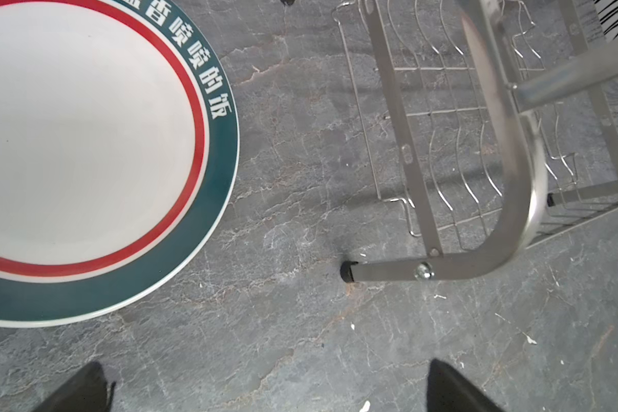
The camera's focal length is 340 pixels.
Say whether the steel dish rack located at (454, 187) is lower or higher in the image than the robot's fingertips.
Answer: In the image, the steel dish rack located at (454, 187) appears higher than the robot's fingertips.
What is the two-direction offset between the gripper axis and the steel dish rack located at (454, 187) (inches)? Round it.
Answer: It's 8 inches to the right and 3 inches down in the gripper's frame.
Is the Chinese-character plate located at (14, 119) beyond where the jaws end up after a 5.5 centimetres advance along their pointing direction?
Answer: yes
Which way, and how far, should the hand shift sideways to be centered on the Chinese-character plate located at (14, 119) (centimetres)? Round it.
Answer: Approximately 14 centimetres to the left.
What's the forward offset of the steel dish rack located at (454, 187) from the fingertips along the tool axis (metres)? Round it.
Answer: Around 0.25 metres forward.
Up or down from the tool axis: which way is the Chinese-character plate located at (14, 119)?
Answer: You'd move up.
